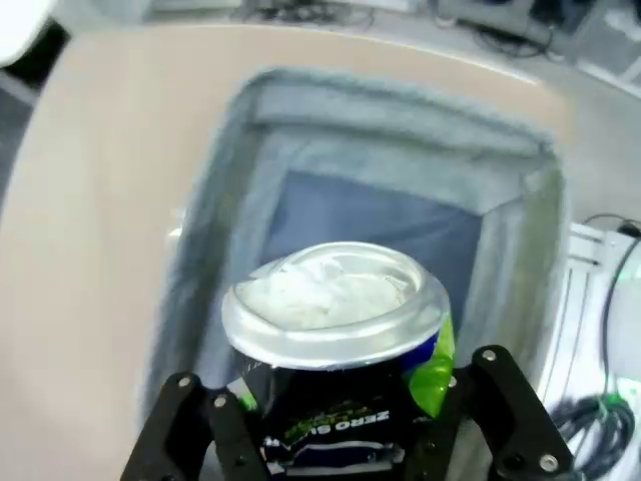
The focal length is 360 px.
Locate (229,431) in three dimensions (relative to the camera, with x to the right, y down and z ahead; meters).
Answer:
(-0.024, 0.049, 0.086)

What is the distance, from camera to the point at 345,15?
3.884ft

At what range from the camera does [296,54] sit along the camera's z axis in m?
0.31

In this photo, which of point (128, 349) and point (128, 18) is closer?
point (128, 349)

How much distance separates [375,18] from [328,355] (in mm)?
1412

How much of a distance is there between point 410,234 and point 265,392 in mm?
199

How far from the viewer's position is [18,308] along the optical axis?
11.60 inches

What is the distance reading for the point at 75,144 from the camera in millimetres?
316

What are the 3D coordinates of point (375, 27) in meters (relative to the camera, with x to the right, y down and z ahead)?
(0.202, -0.808, 1.160)

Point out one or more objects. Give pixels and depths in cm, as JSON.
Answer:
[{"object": "black can", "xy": [340, 351], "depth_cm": 8.4}]

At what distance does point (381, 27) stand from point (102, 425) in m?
1.39

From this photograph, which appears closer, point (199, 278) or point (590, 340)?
point (199, 278)

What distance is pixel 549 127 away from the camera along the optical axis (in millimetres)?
273

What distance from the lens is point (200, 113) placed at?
30.6 cm

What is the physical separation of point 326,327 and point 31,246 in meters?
0.38

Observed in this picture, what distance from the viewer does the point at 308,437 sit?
3.35 inches

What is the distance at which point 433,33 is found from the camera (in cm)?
113.2

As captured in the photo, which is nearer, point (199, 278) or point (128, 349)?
point (199, 278)
